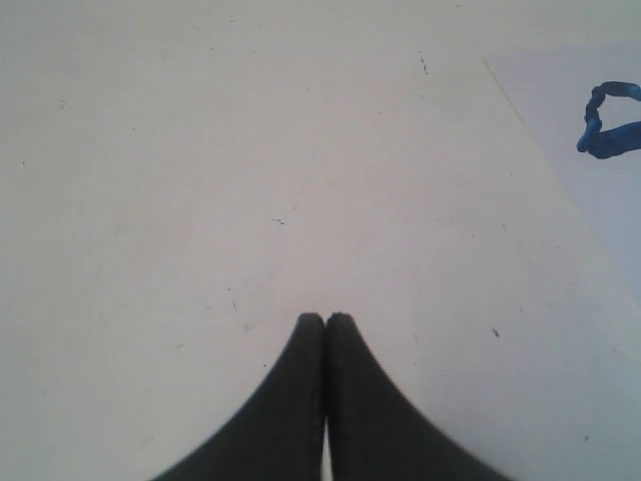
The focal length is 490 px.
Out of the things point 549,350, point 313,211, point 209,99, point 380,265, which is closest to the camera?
point 549,350

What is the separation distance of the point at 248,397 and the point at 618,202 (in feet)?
0.838

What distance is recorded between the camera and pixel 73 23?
0.562 m

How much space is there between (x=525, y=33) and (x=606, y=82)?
10.3 centimetres

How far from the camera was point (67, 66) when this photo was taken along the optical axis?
0.491 m

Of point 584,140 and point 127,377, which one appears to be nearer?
point 127,377

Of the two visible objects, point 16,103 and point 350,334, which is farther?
point 16,103

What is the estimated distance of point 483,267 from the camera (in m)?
0.290

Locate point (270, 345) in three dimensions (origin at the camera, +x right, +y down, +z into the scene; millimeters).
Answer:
(-26, 68, 265)

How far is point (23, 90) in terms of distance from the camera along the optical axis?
1.520 ft

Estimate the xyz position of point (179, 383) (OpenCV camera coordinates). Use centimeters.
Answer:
(-7.2, 8.5, 25.6)

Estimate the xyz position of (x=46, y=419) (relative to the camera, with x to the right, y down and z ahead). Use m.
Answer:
(-0.135, 0.100, 0.248)

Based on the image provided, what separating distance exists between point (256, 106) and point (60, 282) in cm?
20.7

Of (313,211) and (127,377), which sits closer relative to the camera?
(127,377)

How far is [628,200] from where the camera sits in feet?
1.040

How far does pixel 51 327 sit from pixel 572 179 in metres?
0.337

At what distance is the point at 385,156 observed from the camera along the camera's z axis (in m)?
0.363

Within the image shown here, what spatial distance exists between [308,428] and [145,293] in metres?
0.245

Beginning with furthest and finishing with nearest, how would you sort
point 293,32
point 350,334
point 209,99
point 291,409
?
point 293,32 > point 209,99 > point 350,334 > point 291,409

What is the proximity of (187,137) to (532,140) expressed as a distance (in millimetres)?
264

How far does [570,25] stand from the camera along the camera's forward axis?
487mm

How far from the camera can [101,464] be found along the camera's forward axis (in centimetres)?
23.3

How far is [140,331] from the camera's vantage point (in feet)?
0.910
